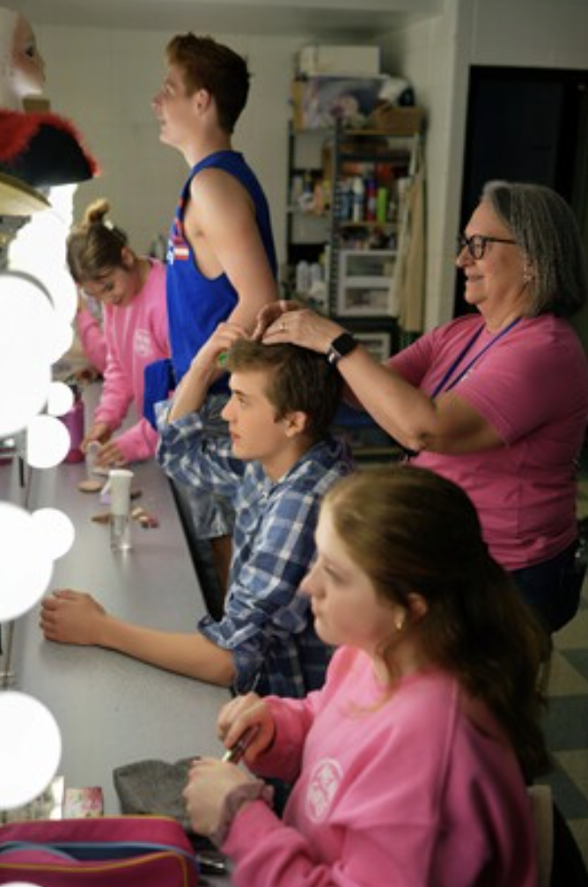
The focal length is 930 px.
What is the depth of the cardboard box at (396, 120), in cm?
507.8
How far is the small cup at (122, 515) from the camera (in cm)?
199.3
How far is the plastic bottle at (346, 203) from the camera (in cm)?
528.9
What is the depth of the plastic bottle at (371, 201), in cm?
530.1
